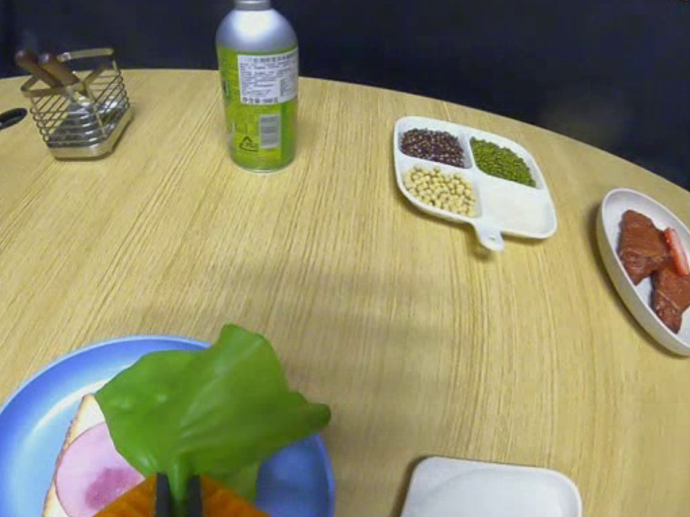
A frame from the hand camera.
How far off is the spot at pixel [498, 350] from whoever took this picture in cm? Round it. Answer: roughly 30 centimeters
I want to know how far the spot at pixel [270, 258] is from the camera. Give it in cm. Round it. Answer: roughly 33 centimeters
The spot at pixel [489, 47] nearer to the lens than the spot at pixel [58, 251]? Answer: no
